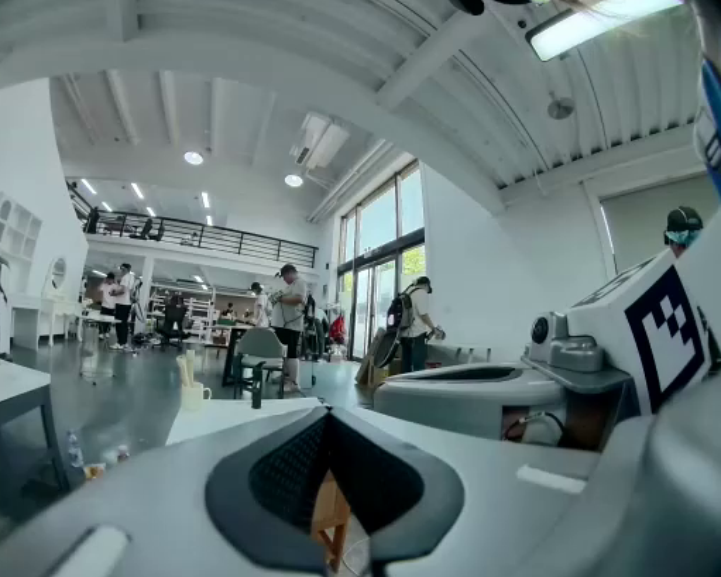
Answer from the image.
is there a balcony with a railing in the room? yes, there is
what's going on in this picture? it's a wide, fisheye view of a bright, high-ceilinged workspace with several people standing around, tables and chairs, and grey and black gripper parts up close.
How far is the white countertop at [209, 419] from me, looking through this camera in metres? 0.54
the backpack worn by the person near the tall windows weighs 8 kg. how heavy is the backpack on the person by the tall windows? 8 kg
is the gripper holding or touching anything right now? it doesn't look like it's holding or touching anything.
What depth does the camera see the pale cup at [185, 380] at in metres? 0.59
